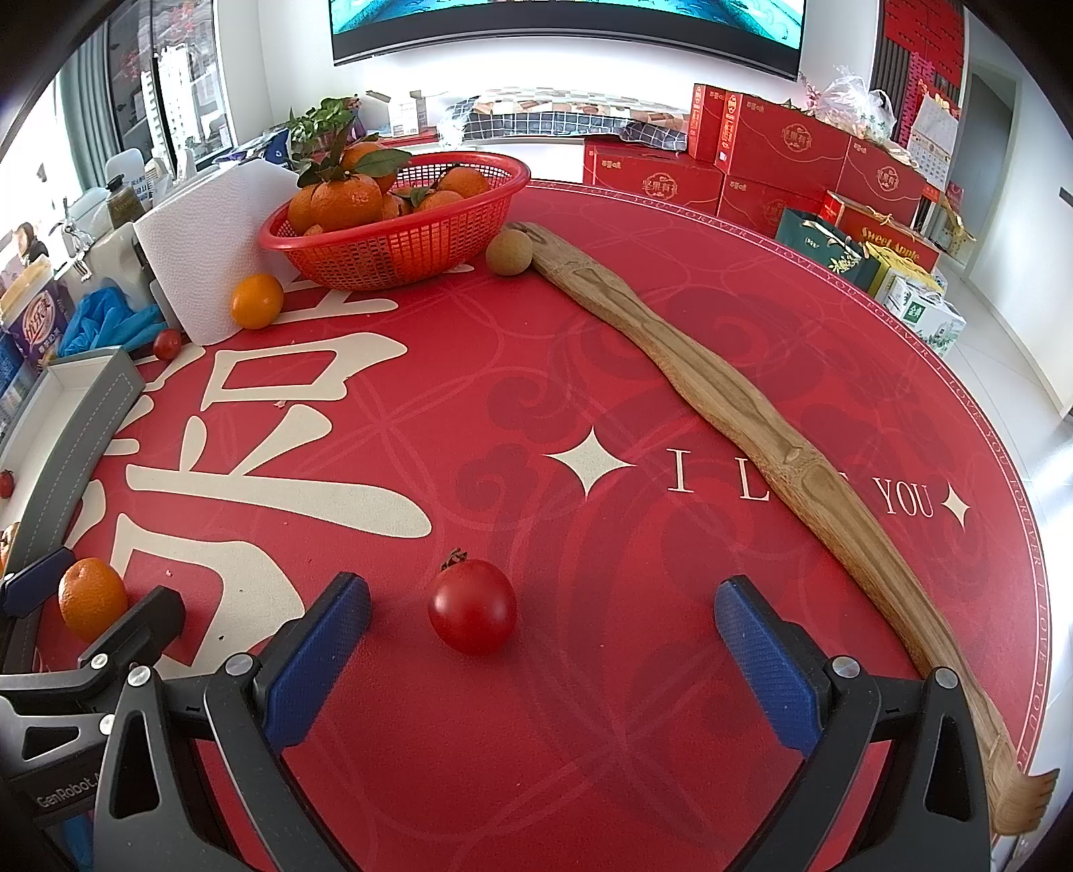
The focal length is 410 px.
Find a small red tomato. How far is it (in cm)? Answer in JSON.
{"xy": [472, 606], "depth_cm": 9.2}
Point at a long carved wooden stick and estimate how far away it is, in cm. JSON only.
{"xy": [758, 428], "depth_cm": 13.8}
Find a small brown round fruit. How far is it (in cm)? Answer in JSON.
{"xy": [510, 253], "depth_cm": 19.7}
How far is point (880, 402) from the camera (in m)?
0.16
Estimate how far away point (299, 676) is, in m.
0.07
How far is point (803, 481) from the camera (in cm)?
12.4
